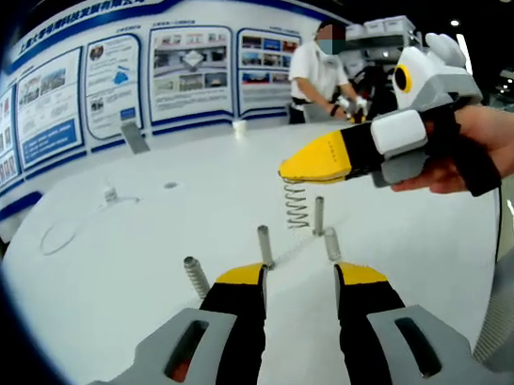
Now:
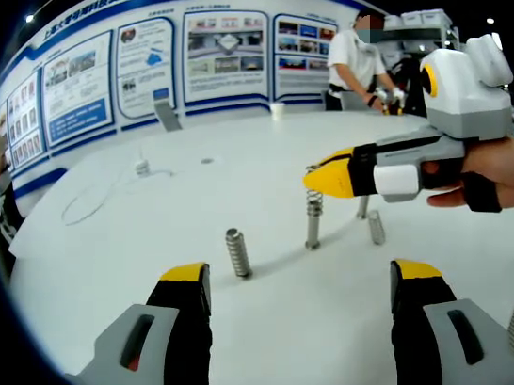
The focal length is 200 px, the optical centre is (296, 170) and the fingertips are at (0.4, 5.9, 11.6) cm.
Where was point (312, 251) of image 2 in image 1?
[268, 272]
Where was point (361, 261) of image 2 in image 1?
[316, 278]
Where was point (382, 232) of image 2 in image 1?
[337, 249]
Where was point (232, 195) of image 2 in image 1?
[193, 220]
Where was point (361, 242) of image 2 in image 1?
[318, 259]
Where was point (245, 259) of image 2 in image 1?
[205, 283]
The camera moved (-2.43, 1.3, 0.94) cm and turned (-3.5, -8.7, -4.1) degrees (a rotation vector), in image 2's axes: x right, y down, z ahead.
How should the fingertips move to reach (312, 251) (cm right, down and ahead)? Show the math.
In image 1: (268, 272)
Lens distortion: too large to triangulate
Depth by eye ≈ 20.6 cm
Right of the camera ≈ 1.7 cm
Down from the camera ≈ 8.9 cm
From the fingertips = (right, down, depth) - fingertips = (1.7, 8.9, 20.6) - (0.4, 5.9, 11.6) = (1.3, 3.0, 9.0) cm
Is that point where the fingertips would close? no
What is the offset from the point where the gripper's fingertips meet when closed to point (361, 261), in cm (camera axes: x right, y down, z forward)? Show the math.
In image 1: (316, 278)
Lens distortion: too large to triangulate
Depth by eye ≈ 18.9 cm
Right of the camera ≈ 6.9 cm
Down from the camera ≈ 9.6 cm
From the fingertips = (right, down, depth) - fingertips = (6.9, 9.6, 18.9) - (0.4, 5.9, 11.6) = (6.5, 3.7, 7.3) cm
Is that point where the fingertips would close? no
